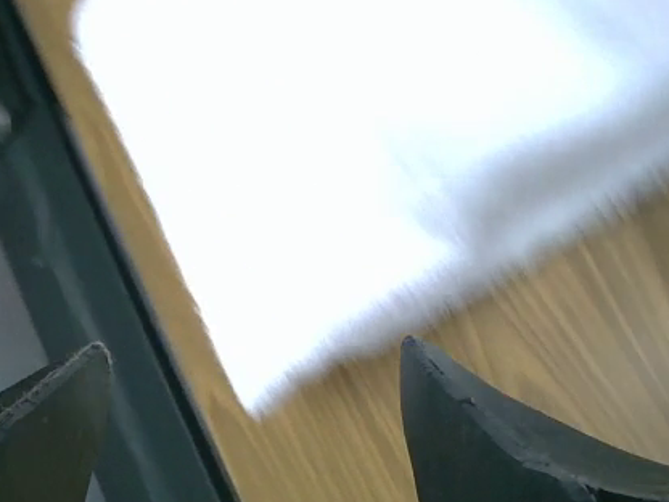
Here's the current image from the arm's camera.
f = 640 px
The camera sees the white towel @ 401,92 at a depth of 22.6 cm.
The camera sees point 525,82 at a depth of 20.7 cm.
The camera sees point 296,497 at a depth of 31.4 cm.
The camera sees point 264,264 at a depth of 26.1 cm.
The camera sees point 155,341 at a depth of 37.3 cm.
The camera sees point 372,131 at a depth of 23.1 cm.
